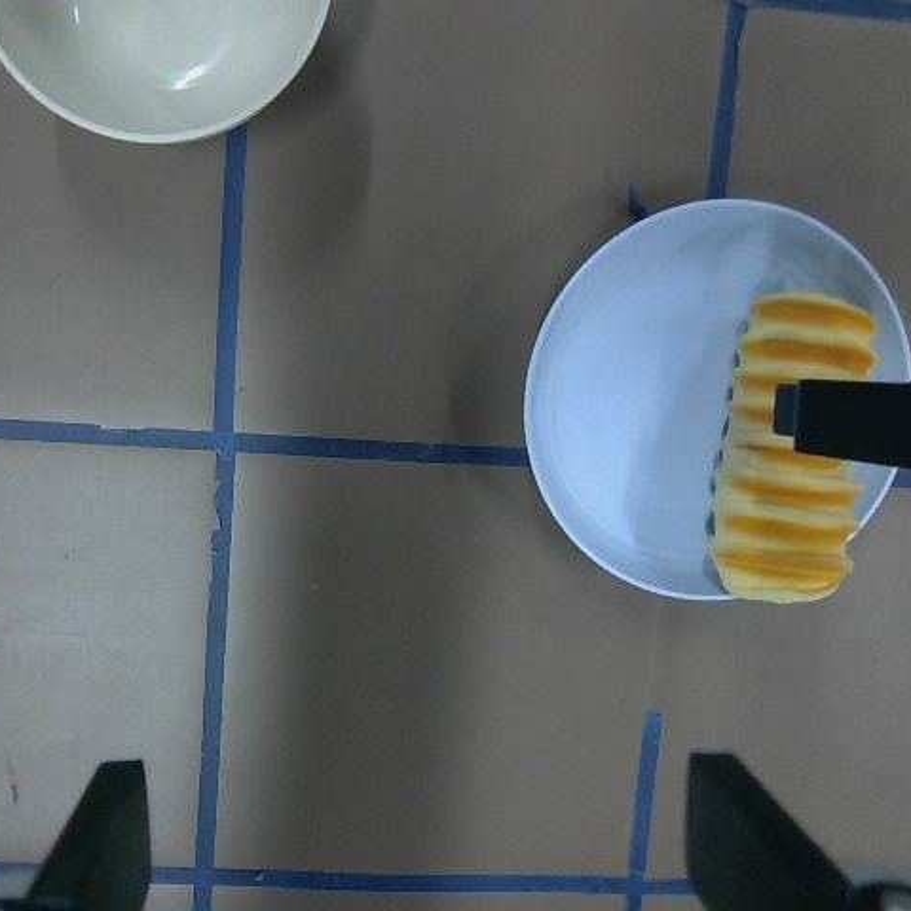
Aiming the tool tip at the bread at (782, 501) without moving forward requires twenty centimetres right and one centimetre up.
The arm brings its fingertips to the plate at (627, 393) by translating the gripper thirteen centimetres right, six centimetres up and thirty centimetres forward.
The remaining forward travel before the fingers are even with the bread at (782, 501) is twenty-six centimetres.
